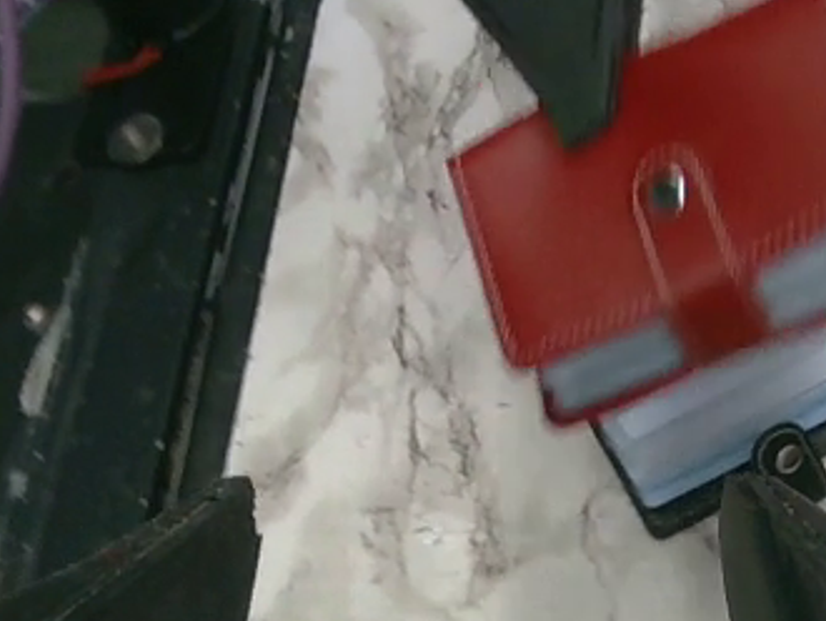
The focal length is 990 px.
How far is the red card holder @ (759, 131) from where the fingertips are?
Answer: The gap is 0.116 meters.
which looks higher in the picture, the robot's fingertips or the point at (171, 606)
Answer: The robot's fingertips are higher in the picture.
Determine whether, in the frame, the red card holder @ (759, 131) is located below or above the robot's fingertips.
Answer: The red card holder @ (759, 131) appears above the robot's fingertips in the frame.
